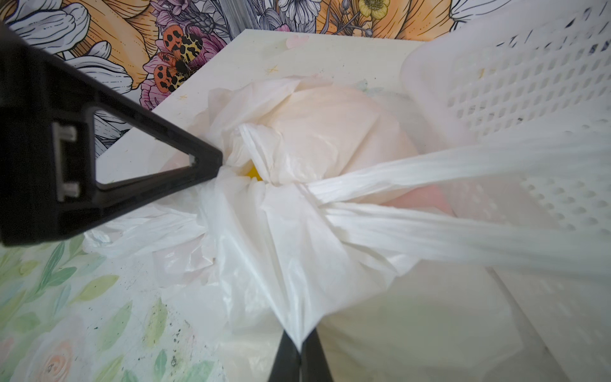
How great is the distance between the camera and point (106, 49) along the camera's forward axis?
1.333 ft

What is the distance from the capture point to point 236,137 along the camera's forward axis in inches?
5.04

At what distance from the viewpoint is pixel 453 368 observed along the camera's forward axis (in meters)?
0.150

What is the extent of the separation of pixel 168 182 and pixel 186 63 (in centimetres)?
55.1

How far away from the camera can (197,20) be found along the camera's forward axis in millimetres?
503

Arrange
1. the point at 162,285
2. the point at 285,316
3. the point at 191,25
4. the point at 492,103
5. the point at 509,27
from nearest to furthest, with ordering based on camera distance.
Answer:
the point at 285,316 < the point at 509,27 < the point at 492,103 < the point at 162,285 < the point at 191,25

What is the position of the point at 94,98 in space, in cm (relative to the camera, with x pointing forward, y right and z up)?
(8.3, -7.9, 3.8)

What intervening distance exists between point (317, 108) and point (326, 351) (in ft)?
0.551

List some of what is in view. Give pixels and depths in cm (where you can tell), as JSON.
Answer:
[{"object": "knot", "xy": [281, 188], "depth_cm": 10.0}, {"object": "plastic bag", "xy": [297, 248]}, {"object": "yellow fruit", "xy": [253, 173]}]

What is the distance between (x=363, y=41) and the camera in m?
0.383

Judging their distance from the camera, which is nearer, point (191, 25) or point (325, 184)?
point (325, 184)

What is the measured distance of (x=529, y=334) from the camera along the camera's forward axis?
0.148m

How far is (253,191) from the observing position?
0.109 metres

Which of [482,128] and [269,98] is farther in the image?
[482,128]

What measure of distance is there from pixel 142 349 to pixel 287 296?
8.73 inches

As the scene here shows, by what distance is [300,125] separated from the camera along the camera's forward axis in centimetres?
11.4

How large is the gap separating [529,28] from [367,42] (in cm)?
26.5

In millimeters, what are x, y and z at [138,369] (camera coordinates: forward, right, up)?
(203, -153, -148)
